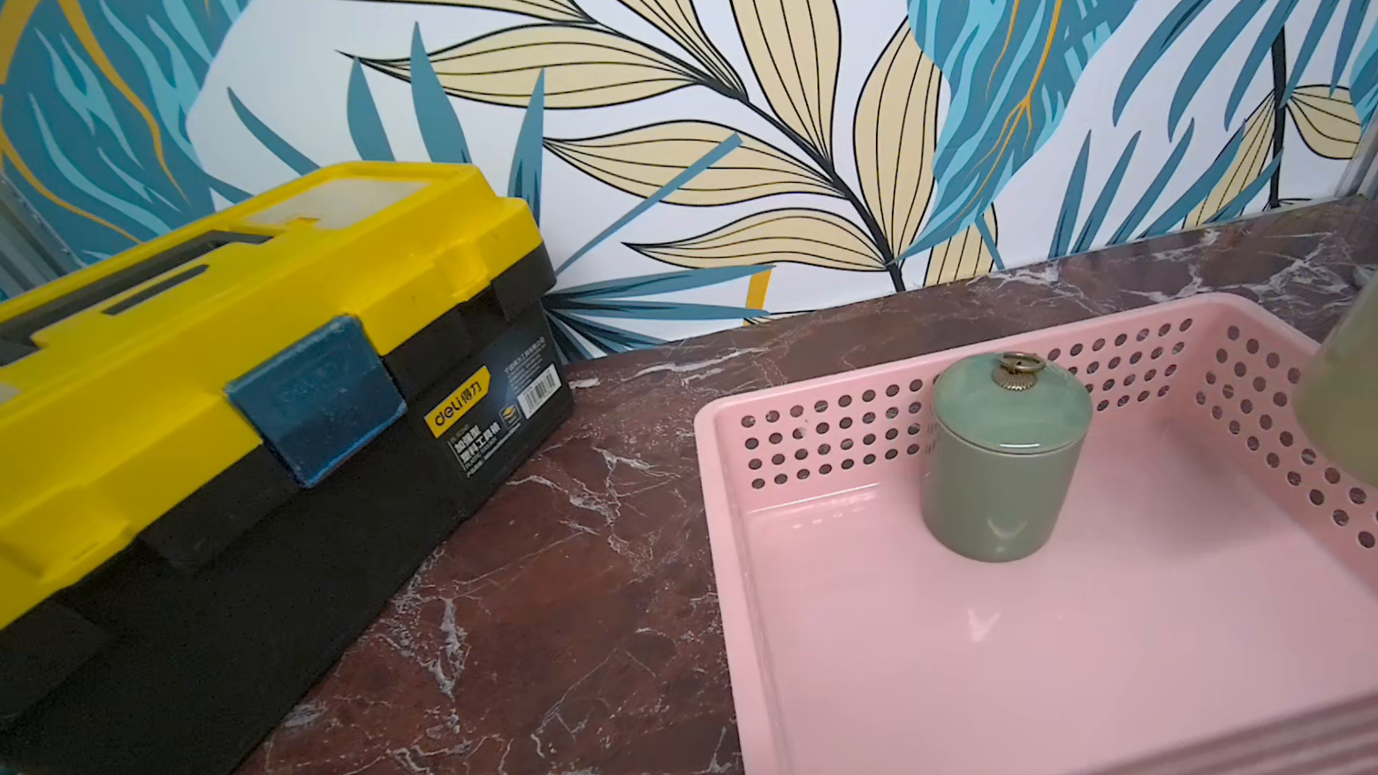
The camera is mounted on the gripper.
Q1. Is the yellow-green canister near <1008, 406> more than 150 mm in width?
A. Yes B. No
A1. B

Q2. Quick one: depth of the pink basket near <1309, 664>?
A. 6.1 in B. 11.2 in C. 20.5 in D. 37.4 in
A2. B

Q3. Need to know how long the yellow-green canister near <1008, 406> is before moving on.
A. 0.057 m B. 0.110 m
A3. B

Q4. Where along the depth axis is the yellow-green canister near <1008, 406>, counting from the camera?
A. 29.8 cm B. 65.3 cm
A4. A

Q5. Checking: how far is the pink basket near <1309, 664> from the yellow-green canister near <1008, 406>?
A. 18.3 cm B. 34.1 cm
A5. A

